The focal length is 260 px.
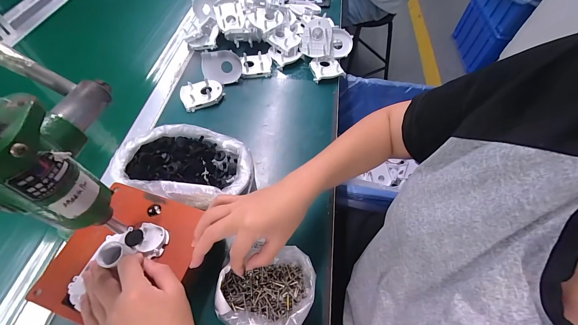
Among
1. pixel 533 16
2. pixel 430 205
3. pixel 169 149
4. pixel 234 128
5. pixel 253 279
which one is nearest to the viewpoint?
pixel 430 205

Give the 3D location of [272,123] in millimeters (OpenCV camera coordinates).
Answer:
(-31, -76, 507)

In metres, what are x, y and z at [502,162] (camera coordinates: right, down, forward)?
(0.180, 0.000, 0.220)

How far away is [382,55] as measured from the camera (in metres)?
1.588

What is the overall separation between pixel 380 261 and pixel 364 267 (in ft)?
0.179

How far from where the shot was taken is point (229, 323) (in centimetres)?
28.0

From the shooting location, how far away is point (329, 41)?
1.865 feet

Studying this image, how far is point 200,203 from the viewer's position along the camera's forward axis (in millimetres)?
362

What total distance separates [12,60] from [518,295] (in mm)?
435

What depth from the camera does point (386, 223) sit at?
1.053ft

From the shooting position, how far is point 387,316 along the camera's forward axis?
0.302 meters

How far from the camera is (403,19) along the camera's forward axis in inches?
47.66

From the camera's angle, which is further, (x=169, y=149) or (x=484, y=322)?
(x=169, y=149)

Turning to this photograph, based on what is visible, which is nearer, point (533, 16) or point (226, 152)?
point (226, 152)

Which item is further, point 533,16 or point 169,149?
point 533,16

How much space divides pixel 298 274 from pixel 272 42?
501 millimetres

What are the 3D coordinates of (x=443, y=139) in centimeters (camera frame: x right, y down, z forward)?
(16.6, -2.5, 28.1)

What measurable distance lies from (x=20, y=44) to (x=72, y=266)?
67.1 cm

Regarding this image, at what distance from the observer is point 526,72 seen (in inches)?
8.29

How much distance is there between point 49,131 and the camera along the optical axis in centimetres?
19.6

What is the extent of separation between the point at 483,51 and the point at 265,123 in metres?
1.499

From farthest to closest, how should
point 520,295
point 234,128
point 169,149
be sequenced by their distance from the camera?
1. point 234,128
2. point 169,149
3. point 520,295

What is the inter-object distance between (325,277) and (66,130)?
331 millimetres
